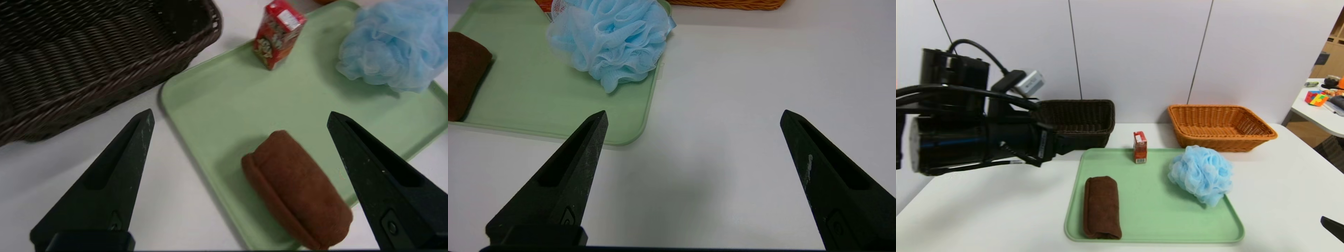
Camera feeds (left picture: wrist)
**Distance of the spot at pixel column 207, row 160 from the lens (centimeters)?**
30.4 centimeters.

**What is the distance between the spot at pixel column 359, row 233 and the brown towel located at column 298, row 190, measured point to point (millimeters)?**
125 millimeters or so.

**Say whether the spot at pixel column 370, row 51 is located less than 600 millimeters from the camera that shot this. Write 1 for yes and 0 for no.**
1

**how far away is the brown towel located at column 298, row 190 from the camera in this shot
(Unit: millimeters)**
I'd say 238 millimeters.

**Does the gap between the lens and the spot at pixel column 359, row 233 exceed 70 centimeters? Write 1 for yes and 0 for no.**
0

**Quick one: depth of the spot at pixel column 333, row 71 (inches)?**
Maybe 14.6 inches.

